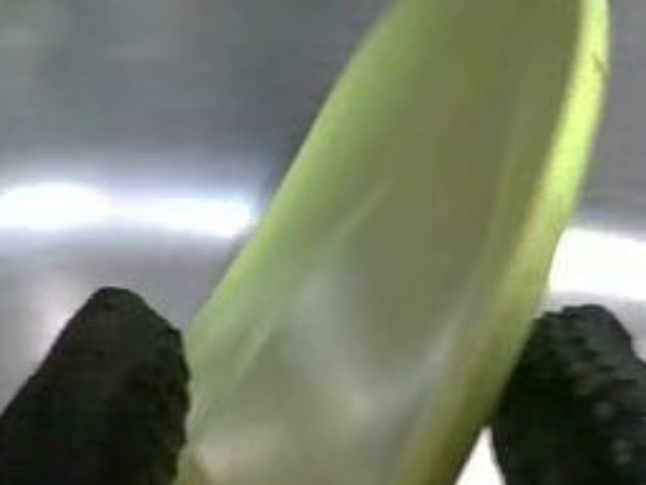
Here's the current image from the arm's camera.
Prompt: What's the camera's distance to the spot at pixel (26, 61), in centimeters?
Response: Approximately 32cm.

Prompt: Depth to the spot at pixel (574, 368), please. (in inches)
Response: Roughly 3in from the viewpoint.

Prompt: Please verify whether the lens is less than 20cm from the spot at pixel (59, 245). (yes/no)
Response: No.

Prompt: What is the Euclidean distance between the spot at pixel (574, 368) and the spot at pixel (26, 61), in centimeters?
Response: roughly 28cm

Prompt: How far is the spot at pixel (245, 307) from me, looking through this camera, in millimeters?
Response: 210mm, roughly.

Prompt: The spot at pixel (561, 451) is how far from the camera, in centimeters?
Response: 8cm or so.

